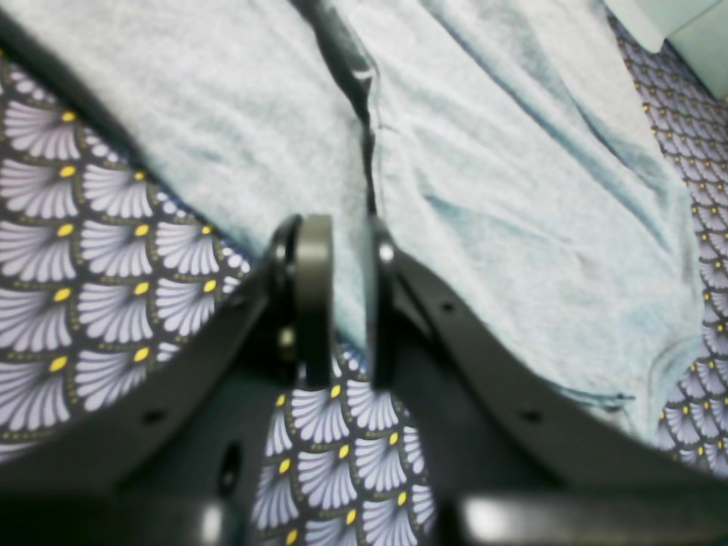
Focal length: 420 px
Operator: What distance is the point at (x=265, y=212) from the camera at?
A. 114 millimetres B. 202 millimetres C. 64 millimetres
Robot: B
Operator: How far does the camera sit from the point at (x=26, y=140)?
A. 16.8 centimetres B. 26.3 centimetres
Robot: A
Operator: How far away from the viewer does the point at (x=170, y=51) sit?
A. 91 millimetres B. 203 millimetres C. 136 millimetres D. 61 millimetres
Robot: B
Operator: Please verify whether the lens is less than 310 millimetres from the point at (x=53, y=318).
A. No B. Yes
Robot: B
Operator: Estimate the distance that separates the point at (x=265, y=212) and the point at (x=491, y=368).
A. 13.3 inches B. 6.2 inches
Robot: B
